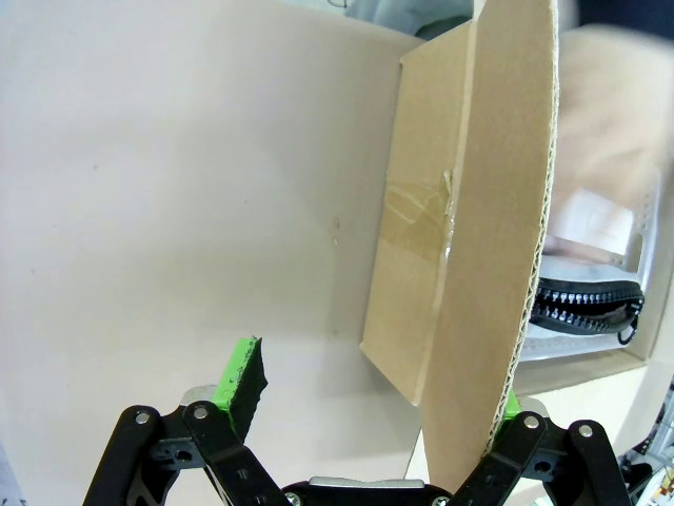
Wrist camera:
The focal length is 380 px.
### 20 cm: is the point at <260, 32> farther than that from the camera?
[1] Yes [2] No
1

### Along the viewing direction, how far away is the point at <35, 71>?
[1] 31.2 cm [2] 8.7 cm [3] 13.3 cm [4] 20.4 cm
4

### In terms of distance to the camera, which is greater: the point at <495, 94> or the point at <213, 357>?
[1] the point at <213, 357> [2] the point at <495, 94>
1

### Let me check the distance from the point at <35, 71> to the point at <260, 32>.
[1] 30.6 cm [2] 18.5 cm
2

